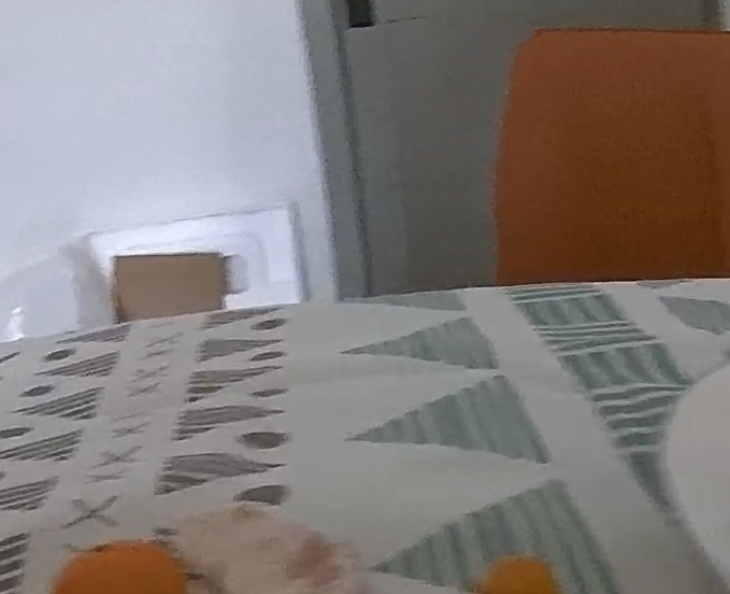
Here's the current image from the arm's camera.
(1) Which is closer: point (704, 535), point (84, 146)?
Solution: The nearer one is point (704, 535).
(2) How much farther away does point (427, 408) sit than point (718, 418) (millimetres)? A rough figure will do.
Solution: 85 mm more distance.
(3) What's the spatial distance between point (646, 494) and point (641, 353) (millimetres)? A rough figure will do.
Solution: About 117 mm, straight-line.
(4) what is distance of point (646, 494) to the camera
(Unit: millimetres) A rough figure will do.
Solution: Depth: 273 mm.
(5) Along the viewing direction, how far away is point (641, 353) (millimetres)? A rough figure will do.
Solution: Roughly 376 mm from the viewpoint.
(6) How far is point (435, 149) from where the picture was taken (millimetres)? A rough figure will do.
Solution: 1663 mm or so.
